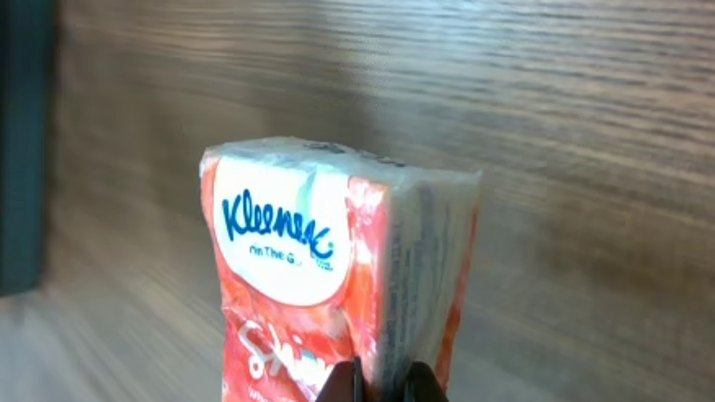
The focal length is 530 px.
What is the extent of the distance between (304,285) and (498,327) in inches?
3.57

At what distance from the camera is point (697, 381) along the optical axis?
0.429ft

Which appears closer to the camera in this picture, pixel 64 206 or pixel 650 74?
pixel 650 74

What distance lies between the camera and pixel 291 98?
0.228 meters

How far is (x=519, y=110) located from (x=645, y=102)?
36 millimetres

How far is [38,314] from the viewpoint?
18.34 inches

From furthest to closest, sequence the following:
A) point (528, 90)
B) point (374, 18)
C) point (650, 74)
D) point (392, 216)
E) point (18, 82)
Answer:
point (18, 82), point (374, 18), point (528, 90), point (650, 74), point (392, 216)

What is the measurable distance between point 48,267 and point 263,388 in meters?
0.395

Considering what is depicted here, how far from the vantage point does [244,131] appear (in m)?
0.251

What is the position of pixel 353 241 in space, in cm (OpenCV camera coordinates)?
(0.0, 0.7, 8.9)

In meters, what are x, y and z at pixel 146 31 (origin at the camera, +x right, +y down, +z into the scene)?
(-0.121, -0.097, 0.308)

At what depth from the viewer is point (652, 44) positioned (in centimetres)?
13.2

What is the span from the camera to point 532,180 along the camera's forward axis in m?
0.157

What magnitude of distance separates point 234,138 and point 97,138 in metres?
0.154

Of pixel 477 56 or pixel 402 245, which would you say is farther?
pixel 477 56

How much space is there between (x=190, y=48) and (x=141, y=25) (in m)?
0.056

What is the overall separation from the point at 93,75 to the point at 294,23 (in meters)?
0.201

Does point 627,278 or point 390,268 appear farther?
point 627,278

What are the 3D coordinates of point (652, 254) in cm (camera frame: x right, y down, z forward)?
(7.8, 1.4, 13.6)

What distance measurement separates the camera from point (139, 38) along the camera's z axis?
1.030 ft

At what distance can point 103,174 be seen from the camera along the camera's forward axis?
358mm

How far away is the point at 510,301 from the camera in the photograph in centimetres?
16.5

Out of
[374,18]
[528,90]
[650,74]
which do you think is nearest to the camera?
[650,74]
